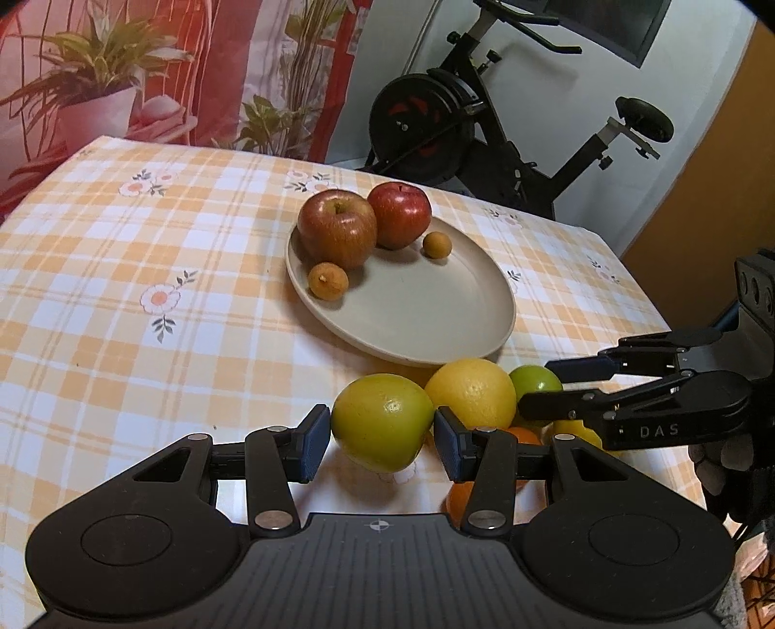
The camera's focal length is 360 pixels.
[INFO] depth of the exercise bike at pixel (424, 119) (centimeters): 121
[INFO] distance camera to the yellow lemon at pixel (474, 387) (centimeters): 20
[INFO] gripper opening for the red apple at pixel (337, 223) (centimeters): 6
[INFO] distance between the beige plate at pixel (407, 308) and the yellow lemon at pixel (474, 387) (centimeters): 11
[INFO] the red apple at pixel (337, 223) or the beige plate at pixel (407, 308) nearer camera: red apple
